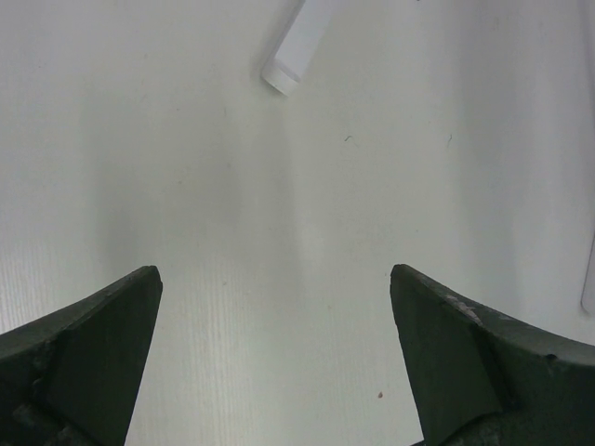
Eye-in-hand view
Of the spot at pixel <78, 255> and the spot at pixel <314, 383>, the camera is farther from the spot at pixel <314, 383>.
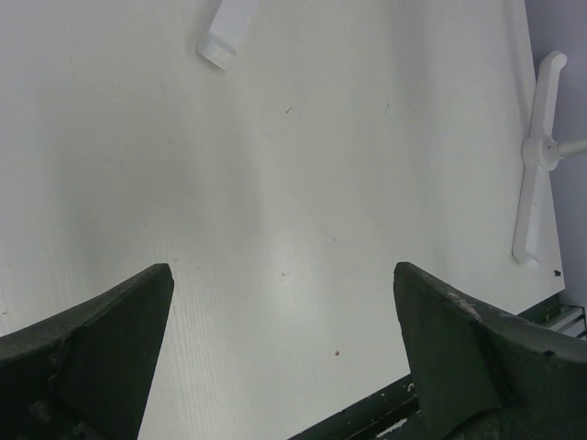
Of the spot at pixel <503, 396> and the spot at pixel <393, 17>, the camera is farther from the spot at pixel <393, 17>.
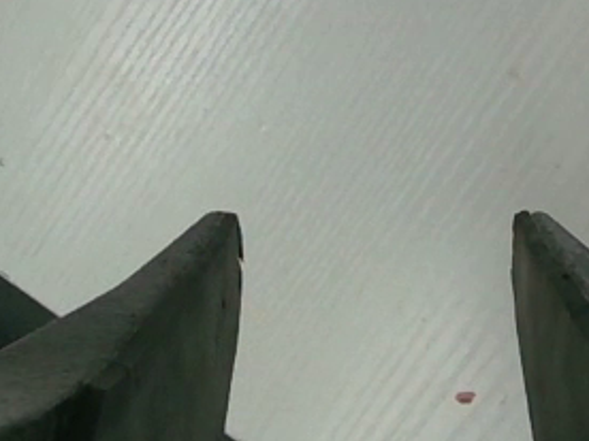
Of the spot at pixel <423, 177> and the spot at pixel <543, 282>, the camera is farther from the spot at pixel <423, 177>.
